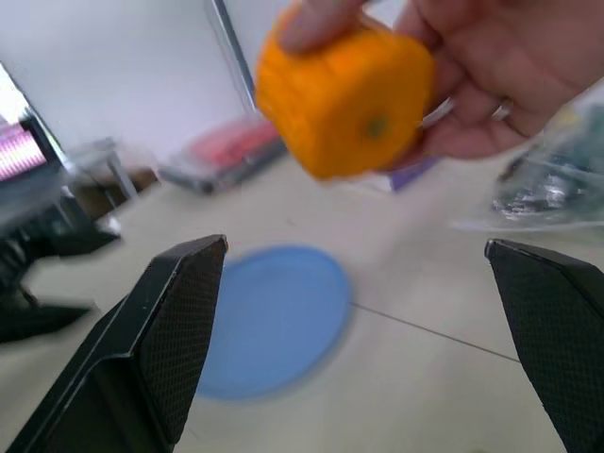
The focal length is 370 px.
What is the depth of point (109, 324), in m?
0.06
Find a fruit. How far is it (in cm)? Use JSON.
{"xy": [343, 93], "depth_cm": 12.5}
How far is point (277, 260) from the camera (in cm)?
45.5
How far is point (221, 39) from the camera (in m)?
0.92
